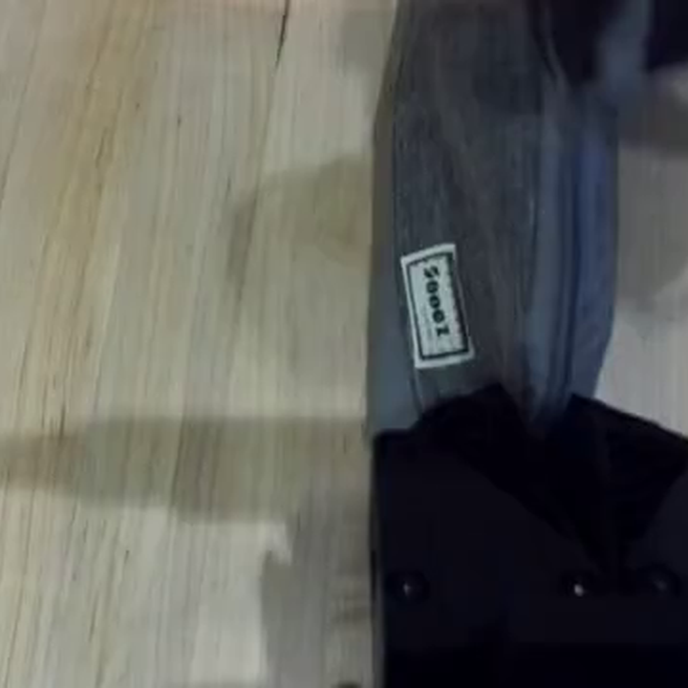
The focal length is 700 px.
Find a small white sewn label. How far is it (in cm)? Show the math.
Position in the image: (444, 350)
Opposite edges: (425, 251), (445, 366)
Size in pixels = √((445 − 425)² + (366 − 251)²) = 117 px
Actual size ≈ 3.6 cm
Depth = focal length × actual size ÷ size in pixels = 700 × 3.6 ÷ 117 = 21.5 cm
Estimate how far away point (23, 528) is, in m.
0.231
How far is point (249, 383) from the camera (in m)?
0.249
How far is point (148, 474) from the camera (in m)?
0.239
